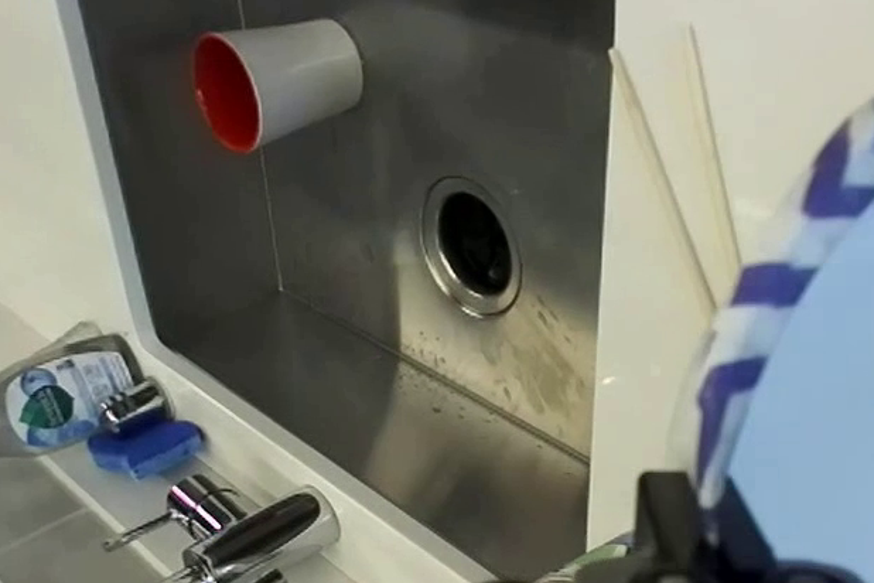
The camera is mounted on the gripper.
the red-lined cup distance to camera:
80 centimetres
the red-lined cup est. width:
8 centimetres
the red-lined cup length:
13 centimetres
